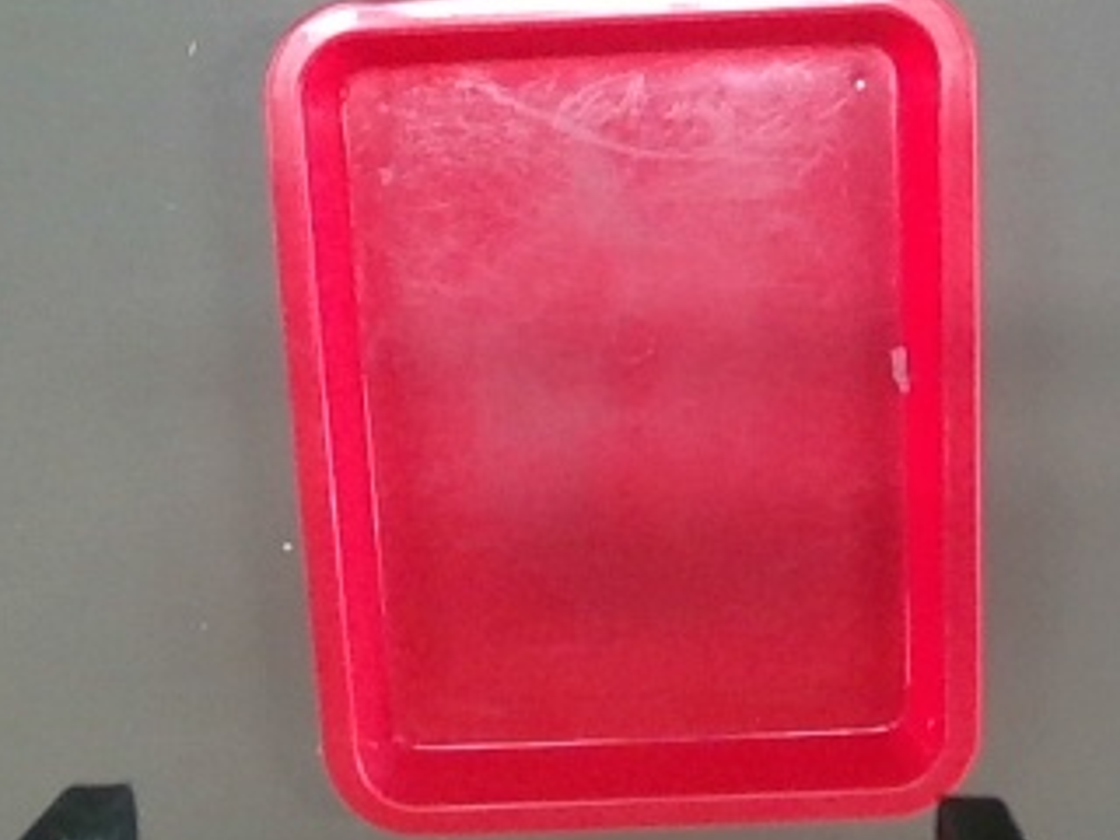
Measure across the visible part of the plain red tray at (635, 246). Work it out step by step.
Actual size ≈ 26.8 cm
Edge pixels: (297, 420), (975, 390)
Size in the image = √((975 - 297)² + (420 - 390)²) = 679 px
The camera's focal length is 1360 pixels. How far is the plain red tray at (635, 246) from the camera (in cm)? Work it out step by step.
Distance = focal length · actual size / size in the image = 1360 · 26.8 / 679 = 53.7 cm
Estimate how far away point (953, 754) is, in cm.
55.7
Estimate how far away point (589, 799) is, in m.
0.556
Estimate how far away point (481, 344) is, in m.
0.551
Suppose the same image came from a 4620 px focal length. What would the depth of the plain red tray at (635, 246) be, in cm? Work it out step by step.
Distance = focal length · actual size / size in the image = 4620 · 26.8 / 679 = 182.4 cm
